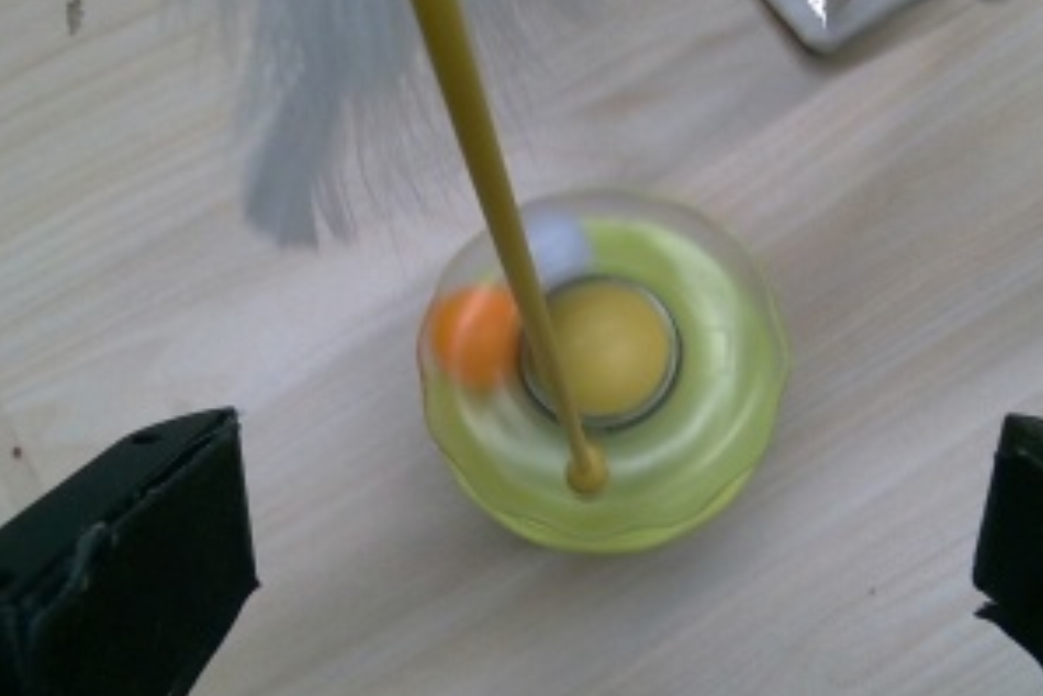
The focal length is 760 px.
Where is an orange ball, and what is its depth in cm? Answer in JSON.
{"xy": [474, 320], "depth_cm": 17.9}
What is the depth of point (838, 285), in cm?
23.6
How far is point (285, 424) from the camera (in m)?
0.232
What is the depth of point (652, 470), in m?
0.168
